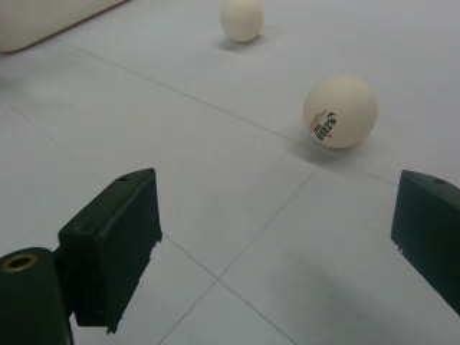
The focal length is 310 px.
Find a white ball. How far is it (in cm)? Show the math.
Position in the image: (341, 105)
Edge pixels: (304, 111), (377, 111)
Span in the image = 377 − 304 = 73 px
Real span ≈ 3.7 cm
Depth = focal length × real span / span in the image = 310 × 3.7 / 73 = 15.7 cm
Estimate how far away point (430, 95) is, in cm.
20.4
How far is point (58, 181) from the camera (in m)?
0.198
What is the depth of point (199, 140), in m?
0.206
